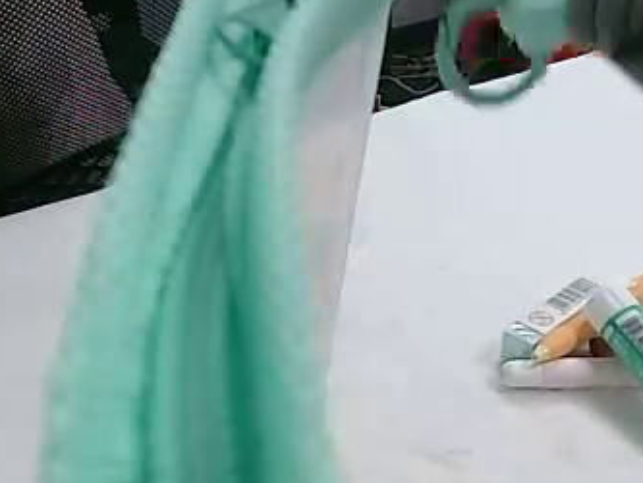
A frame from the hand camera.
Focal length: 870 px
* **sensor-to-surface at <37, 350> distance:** 39 cm
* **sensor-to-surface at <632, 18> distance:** 16 cm
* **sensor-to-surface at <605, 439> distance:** 34 cm
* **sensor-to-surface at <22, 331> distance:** 40 cm
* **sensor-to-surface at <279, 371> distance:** 13 cm
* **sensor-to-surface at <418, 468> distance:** 34 cm
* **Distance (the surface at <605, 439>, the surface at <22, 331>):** 26 cm
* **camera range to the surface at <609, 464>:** 33 cm
